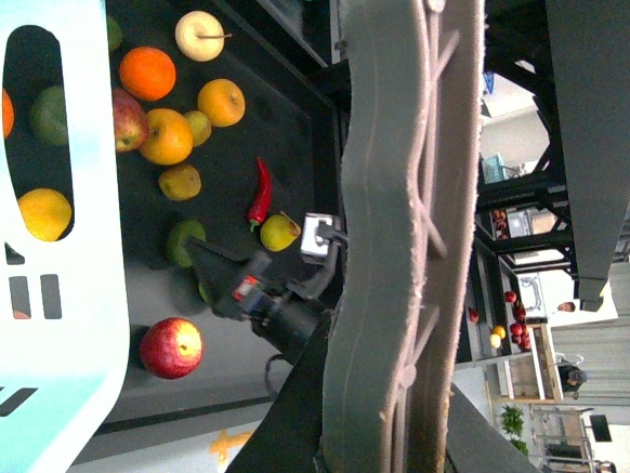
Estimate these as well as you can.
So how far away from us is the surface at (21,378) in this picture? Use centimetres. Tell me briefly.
The camera is separated from the surface at (21,378) by 21.5 cm.
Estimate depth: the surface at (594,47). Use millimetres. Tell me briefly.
The surface at (594,47) lies at roughly 360 mm from the camera.
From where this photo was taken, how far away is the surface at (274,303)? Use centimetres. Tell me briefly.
Seen from the camera, the surface at (274,303) lies at a depth of 43.9 cm.
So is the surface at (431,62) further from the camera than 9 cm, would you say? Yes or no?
no
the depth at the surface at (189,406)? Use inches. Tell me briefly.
In this image, the depth of the surface at (189,406) is roughly 24.6 in.
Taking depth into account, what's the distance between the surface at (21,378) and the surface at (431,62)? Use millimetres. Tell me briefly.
The surface at (21,378) and the surface at (431,62) are 244 mm apart.
